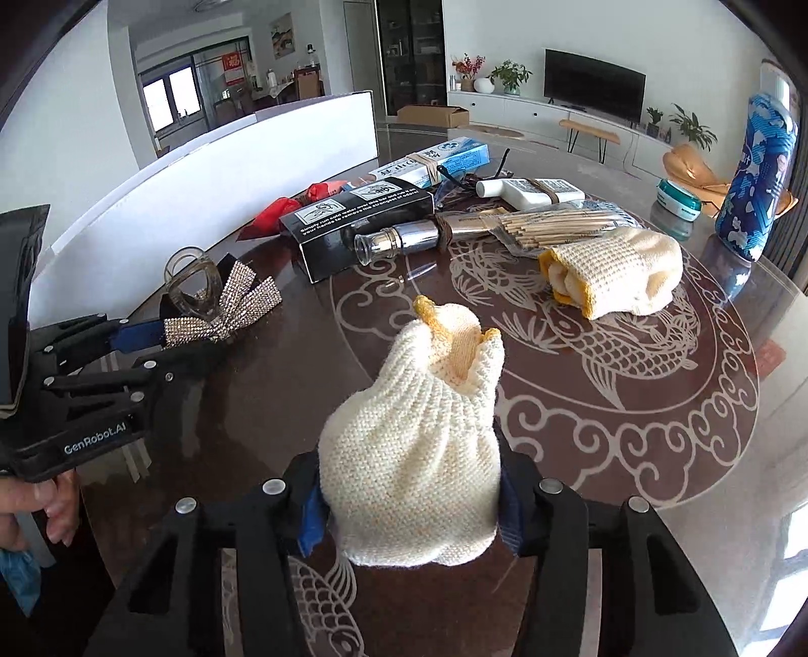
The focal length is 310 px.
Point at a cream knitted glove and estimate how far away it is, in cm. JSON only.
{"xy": [408, 453], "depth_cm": 8.2}
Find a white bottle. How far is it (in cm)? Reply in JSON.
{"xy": [520, 192], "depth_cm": 23.5}
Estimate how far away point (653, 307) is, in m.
0.158
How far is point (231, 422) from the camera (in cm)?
13.9
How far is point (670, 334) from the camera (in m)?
0.155
